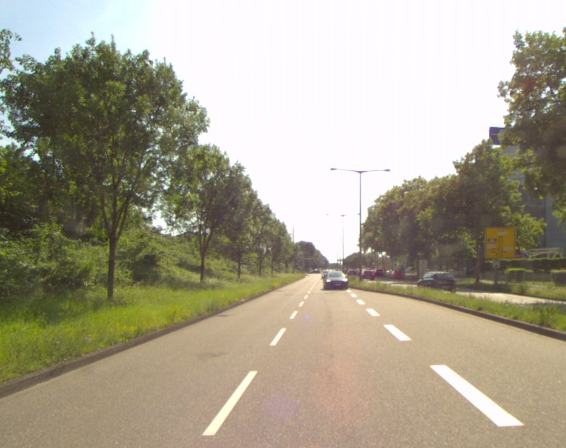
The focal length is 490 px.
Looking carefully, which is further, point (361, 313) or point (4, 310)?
point (361, 313)

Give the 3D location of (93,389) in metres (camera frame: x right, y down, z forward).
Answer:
(-2.83, 2.51, 7.41)

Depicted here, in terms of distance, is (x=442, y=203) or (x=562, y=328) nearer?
(x=562, y=328)

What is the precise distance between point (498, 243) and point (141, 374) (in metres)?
38.4

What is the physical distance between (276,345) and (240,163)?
24306mm

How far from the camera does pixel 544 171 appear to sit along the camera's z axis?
943 inches

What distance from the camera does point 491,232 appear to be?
1603 inches

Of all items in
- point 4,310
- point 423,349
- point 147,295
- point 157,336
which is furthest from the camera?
point 147,295

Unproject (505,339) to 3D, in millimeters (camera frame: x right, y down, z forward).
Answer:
(5071, 2604, 10497)

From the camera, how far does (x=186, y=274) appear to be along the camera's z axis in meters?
39.0

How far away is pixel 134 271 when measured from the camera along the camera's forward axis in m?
26.3

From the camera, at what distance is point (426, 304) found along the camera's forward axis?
829 inches

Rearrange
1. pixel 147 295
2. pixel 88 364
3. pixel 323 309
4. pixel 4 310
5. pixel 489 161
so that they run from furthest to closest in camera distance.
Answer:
1. pixel 489 161
2. pixel 147 295
3. pixel 323 309
4. pixel 4 310
5. pixel 88 364

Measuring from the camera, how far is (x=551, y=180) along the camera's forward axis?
24.4 m

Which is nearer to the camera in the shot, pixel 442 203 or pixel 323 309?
pixel 323 309

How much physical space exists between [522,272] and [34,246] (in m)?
54.7

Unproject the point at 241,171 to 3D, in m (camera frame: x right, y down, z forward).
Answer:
(-2.69, -3.53, 34.78)

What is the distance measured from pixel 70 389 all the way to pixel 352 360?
4.75m

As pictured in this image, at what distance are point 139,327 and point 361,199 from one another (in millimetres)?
32107

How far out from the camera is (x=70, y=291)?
2083 centimetres

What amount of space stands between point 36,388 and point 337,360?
4.96m

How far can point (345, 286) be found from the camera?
129 feet

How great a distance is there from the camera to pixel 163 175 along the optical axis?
62.4ft
